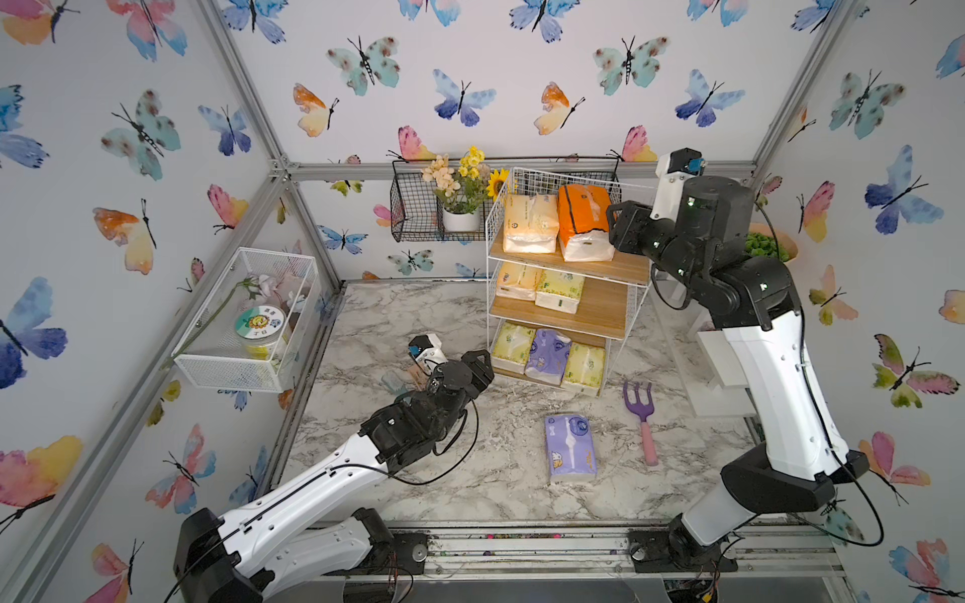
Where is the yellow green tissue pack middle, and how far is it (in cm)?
(555, 290), 80.0 cm
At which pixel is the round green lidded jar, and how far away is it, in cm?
(258, 328), 65.9 cm
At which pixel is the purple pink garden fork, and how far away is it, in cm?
(643, 409), 95.6 cm
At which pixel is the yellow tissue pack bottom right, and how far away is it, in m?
(585, 365), 0.966 m
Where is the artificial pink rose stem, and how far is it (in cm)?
(262, 286), 76.5 cm
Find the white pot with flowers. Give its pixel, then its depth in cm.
(466, 183), 86.7 cm
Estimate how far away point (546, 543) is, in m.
0.777
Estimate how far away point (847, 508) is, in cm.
74.0
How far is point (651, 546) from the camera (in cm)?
75.1
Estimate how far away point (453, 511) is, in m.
0.807
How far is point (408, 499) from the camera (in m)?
0.825
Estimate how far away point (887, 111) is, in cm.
65.0
